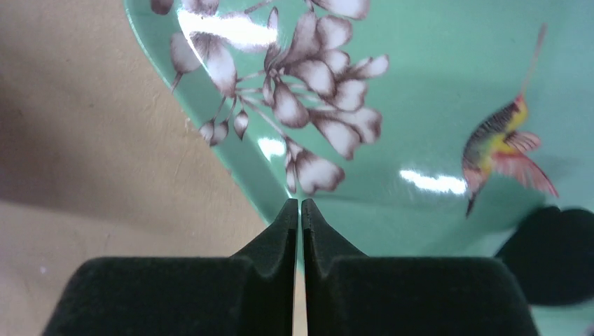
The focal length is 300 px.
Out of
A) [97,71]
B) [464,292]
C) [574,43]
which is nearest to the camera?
[464,292]

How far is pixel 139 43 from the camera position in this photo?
138 mm

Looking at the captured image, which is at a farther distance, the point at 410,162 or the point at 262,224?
the point at 262,224

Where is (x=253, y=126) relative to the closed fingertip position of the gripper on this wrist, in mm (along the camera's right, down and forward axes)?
(-22, -38, -2)

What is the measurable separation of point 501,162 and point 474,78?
0.136 feet

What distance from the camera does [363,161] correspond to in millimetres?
147

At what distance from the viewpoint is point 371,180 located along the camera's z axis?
151 mm

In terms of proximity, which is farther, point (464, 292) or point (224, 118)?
point (224, 118)

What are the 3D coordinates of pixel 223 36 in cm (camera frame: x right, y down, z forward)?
(-3.5, -5.9, 13.1)

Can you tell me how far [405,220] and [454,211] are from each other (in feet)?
0.079

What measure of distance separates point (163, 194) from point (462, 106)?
163mm

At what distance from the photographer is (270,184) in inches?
6.29

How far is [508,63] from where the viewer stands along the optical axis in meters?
0.118

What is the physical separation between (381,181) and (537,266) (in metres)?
0.079

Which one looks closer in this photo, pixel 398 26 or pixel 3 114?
pixel 398 26

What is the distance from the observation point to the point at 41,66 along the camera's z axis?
0.151 meters

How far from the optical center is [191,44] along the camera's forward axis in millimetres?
134

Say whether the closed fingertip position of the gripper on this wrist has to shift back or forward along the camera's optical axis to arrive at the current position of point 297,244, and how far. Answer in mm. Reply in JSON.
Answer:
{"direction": "back", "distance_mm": 39}

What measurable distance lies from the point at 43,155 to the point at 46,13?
8.1 cm

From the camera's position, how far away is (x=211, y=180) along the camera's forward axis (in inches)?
6.59

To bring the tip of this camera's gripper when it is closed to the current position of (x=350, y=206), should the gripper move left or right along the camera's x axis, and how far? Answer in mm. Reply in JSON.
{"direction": "right", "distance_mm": 26}

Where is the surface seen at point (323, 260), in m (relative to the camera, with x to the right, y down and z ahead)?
(0.005, 0.022, 0.074)

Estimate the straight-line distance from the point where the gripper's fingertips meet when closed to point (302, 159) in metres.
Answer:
0.022

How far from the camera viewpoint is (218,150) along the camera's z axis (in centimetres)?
15.2

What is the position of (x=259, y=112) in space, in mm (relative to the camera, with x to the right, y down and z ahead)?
(-20, -28, 144)

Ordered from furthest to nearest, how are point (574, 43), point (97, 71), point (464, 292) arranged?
point (97, 71), point (574, 43), point (464, 292)

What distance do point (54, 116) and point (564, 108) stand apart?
24.7cm
